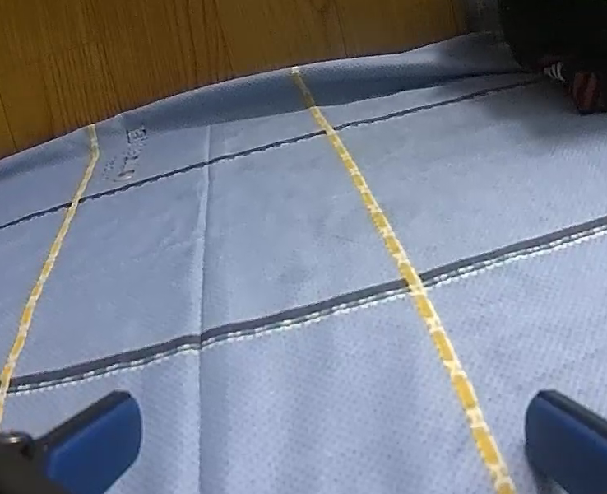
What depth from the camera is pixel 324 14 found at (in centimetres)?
45.2

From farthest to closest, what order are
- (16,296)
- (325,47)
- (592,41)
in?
(325,47), (592,41), (16,296)

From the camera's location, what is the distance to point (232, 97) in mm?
405

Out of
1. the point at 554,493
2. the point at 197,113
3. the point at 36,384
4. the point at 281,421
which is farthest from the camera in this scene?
the point at 197,113

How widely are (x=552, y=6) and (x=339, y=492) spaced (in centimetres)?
27.2

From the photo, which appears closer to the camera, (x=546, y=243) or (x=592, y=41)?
(x=546, y=243)

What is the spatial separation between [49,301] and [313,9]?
0.309 m

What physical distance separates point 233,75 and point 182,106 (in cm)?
7.0

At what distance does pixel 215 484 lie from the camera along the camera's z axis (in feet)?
0.509

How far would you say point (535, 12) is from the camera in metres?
0.302

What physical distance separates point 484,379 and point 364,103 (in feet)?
0.777

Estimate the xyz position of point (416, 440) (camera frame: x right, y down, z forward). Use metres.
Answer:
(0.029, 0.051, 0.154)

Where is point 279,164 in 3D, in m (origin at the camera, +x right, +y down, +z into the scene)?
(-0.013, -0.043, 0.320)

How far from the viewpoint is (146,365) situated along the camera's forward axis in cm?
20.4

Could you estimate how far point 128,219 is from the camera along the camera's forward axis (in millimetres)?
304

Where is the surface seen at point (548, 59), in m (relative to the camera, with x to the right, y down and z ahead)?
(0.139, -0.108, 0.321)

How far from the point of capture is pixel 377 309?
0.666ft

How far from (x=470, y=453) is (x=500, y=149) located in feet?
0.588

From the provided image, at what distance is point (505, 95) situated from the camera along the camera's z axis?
33.8 centimetres

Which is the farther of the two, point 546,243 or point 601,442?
point 546,243

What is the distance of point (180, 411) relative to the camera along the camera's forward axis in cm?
18.1

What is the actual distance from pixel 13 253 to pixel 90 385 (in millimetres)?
139

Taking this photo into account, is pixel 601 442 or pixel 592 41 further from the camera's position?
pixel 592 41
